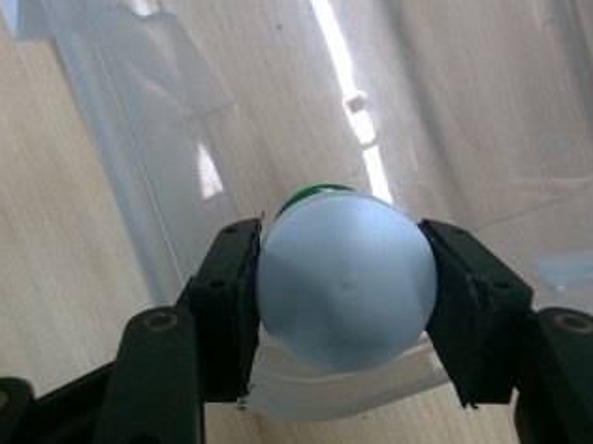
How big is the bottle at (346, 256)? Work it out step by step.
Real size ~ 3.7 cm
Edges: (346, 190), (346, 371)
Size in the image = 371 - 190 = 181 px
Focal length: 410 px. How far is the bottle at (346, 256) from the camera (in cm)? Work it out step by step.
Distance = focal length * real size / size in the image = 410 * 3.7 / 181 = 8.4 cm
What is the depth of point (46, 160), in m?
0.185
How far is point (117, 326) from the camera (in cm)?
19.2
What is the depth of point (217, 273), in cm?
7.7
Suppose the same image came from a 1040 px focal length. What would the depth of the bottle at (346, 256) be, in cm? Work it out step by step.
Distance = focal length * real size / size in the image = 1040 * 3.7 / 181 = 21.3 cm
